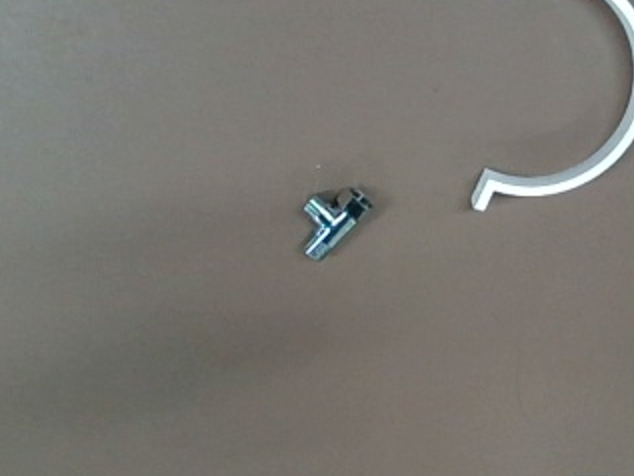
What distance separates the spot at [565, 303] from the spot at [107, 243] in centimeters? Roughly 34.4 cm.
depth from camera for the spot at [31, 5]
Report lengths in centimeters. 55.4 cm from the camera.
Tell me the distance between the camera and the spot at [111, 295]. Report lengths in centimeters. Close to 60.7 cm.
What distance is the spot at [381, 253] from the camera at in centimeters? Around 57.1 cm.
